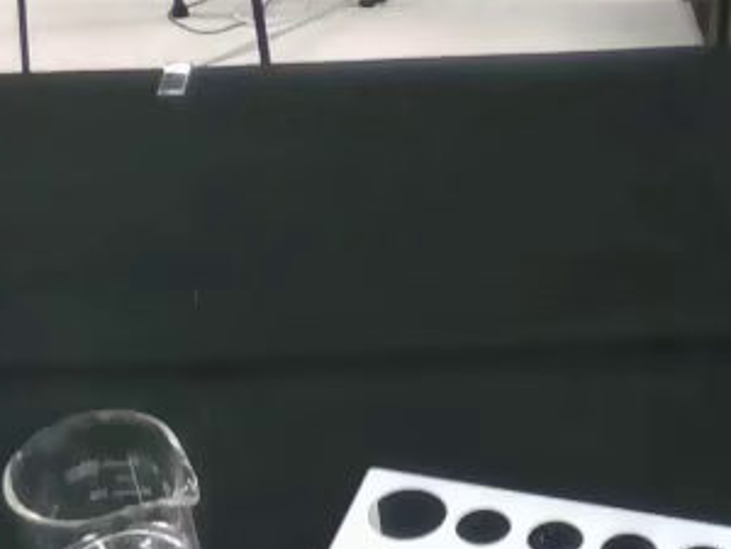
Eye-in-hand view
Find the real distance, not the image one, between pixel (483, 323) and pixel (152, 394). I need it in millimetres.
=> 179
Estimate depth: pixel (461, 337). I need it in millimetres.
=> 801
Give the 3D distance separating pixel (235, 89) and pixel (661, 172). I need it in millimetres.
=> 307
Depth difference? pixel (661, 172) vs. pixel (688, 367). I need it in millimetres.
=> 155
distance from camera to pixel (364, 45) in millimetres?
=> 2822
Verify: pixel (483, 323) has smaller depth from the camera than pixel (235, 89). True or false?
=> True.
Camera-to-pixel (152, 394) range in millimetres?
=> 785
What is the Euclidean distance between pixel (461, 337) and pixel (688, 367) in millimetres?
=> 123
